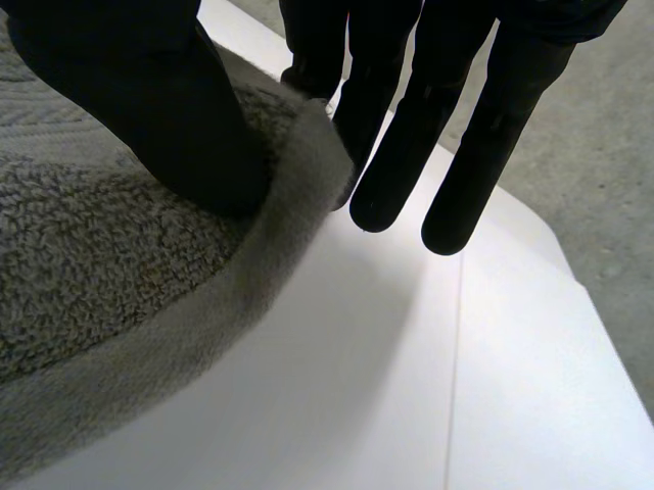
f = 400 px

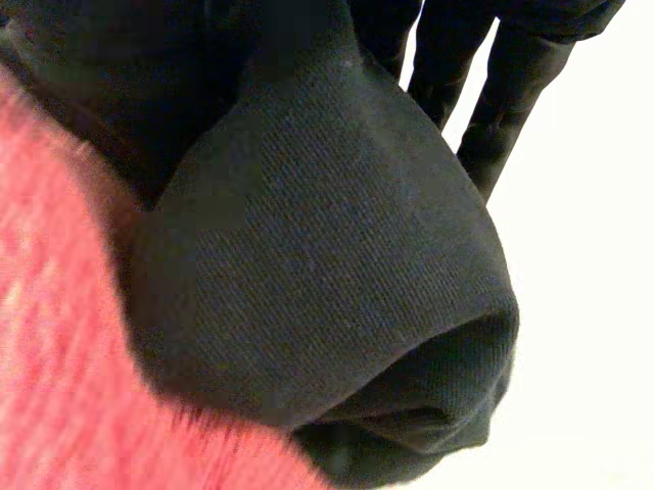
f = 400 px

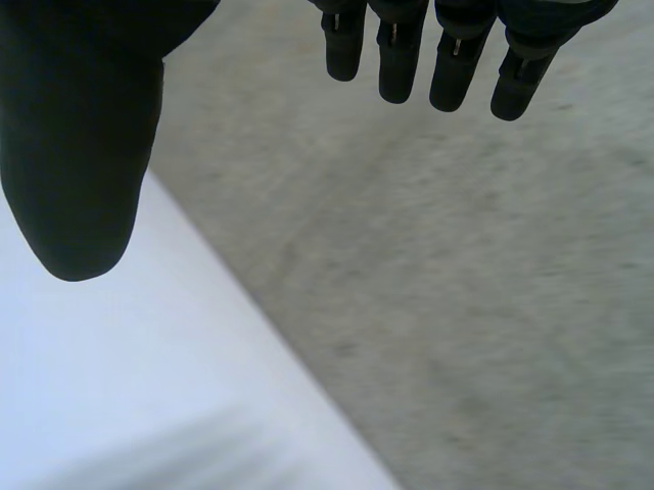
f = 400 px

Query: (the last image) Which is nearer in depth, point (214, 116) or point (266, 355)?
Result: point (266, 355)
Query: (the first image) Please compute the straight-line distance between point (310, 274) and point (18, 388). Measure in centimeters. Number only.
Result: 10.0
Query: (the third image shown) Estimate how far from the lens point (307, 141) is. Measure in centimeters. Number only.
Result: 73.3
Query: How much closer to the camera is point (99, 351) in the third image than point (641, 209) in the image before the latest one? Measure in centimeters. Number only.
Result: 13.0
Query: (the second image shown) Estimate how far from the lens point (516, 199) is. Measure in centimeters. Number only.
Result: 49.5
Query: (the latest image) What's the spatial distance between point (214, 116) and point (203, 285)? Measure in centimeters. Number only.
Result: 36.7
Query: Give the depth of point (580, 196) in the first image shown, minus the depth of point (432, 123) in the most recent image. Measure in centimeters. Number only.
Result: -18.7
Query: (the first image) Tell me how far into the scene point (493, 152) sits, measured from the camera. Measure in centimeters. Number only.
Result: 12.3
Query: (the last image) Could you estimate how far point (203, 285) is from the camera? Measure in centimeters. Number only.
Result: 64.3
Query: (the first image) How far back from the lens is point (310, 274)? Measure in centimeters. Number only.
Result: 16.1
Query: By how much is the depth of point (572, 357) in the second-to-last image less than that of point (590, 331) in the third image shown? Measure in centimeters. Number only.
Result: 7.1
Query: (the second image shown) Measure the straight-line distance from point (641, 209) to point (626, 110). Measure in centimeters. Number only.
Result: 13.0
